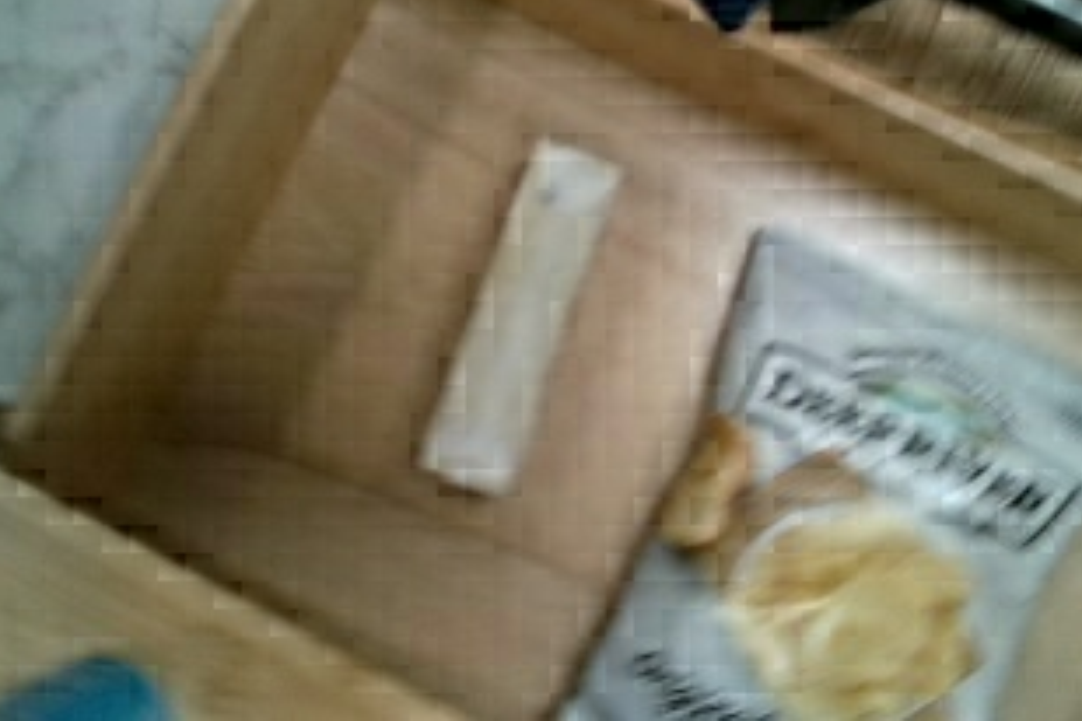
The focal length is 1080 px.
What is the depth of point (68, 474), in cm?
34.5
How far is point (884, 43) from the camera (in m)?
0.39
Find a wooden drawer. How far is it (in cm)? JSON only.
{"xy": [229, 141], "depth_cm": 34.2}
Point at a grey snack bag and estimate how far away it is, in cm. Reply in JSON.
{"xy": [880, 484], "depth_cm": 33.4}
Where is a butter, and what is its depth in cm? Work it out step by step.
Location: (519, 316)
Edges: (460, 489), (578, 152)
Span in pixels = √((578 − 460)² + (489 − 152)²) = 357 px
Real span ≈ 11.8 cm
Distance from the camera = focal length × real span / span in pixels = 1080 × 11.8 / 357 = 35.7 cm
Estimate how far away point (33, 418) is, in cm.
30.8
